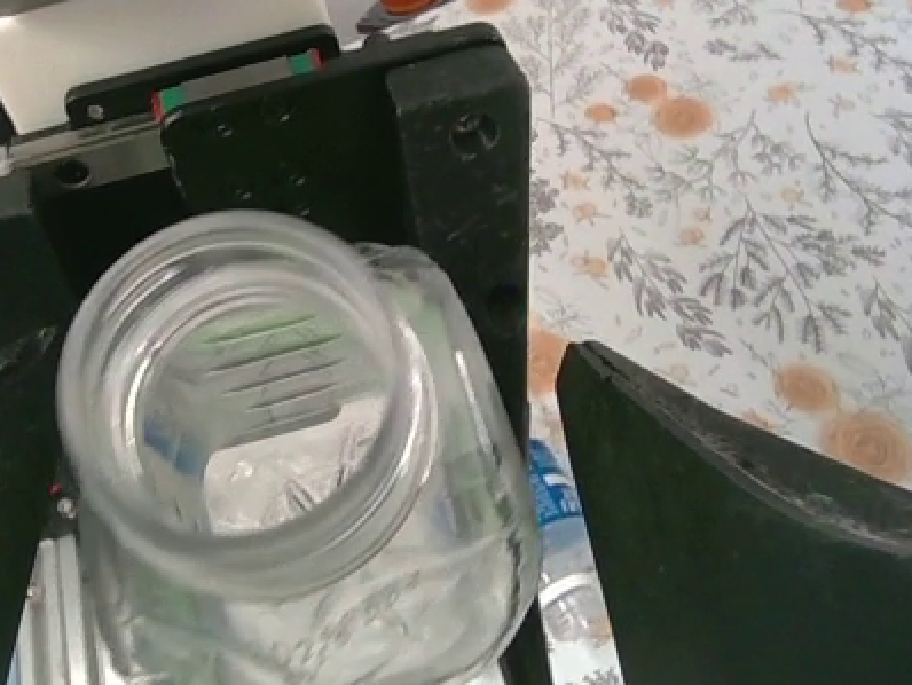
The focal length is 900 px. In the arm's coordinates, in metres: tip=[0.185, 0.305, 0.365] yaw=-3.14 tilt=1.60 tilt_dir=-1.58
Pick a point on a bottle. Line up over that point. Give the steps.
Bottle: at (571, 594)
Spot straight below the gripper: (312, 357)
Error right in the picture ≈ 0.037 m
Error up in the picture ≈ 0.076 m, ignoring height (the point only appears below the landing spot because of the viewpoint)
Picture right, in the arm's axes = (cos(yaw), sin(yaw)) = (cos(-3.14), sin(-3.14)) = (-1.000, -0.002)
Picture up, in the arm's axes = (-sin(yaw), cos(yaw)) = (0.002, -1.000)
Move = error right * picture right + error up * picture up = 0.037 * (-1.000, -0.002) + 0.076 * (0.002, -1.000) = (-0.037, -0.076) m
Target = tip + move = (0.185, 0.305) + (-0.037, -0.076) = (0.148, 0.229) m
Length of the move = sqrt((-0.037)^2 + (-0.076)^2) = 0.085 m
Lined up already (within 0.02 m)? 0.085 >= 0.02, so no
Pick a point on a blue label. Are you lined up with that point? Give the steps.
Blue label: at (555, 495)
Spot straight below the gripper: (312, 357)
Error right in the picture ≈ 0.037 m
Error up in the picture ≈ 0.112 m, ignoring height (the point only appears below the landing spot because of the viewpoint)
Picture right, in the arm's axes = (cos(yaw), sin(yaw)) = (cos(-3.14), sin(-3.14)) = (-1.000, -0.002)
Picture up, in the arm's axes = (-sin(yaw), cos(yaw)) = (0.002, -1.000)
Move = error right * picture right + error up * picture up = 0.037 * (-1.000, -0.002) + 0.112 * (0.002, -1.000) = (-0.037, -0.112) m
Target = tip + move = (0.185, 0.305) + (-0.037, -0.112) = (0.148, 0.193) m
Length of the move = sqrt((-0.037)^2 + (-0.112)^2) = 0.118 m
Lined up (within 0.02 m)? 0.118 >= 0.02, so no
